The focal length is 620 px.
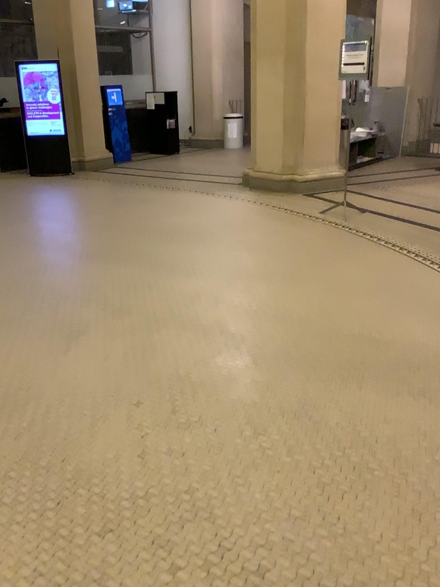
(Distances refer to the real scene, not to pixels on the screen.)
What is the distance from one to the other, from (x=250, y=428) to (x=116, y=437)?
603 mm

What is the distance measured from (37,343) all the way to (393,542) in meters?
2.42

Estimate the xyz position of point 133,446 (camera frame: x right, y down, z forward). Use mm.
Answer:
(-374, 662, 2663)

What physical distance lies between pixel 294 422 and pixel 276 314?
1.33 metres

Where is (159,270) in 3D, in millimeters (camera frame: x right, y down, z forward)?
(-484, -181, 4996)

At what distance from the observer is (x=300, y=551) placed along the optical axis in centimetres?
204

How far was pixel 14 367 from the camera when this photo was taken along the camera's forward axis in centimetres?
342

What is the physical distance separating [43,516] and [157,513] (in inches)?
16.3

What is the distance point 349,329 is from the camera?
12.5ft

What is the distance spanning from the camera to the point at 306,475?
2435mm

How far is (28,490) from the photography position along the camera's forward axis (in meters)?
2.36

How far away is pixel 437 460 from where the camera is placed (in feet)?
8.26

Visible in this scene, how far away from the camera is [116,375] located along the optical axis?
3.31 m

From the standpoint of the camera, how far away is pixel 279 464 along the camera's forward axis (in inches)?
99.0

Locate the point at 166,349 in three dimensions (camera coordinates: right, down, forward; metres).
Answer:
(-0.32, 0.33, 3.62)

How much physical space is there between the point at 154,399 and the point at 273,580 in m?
1.30

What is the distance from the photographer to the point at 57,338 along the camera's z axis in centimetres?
380
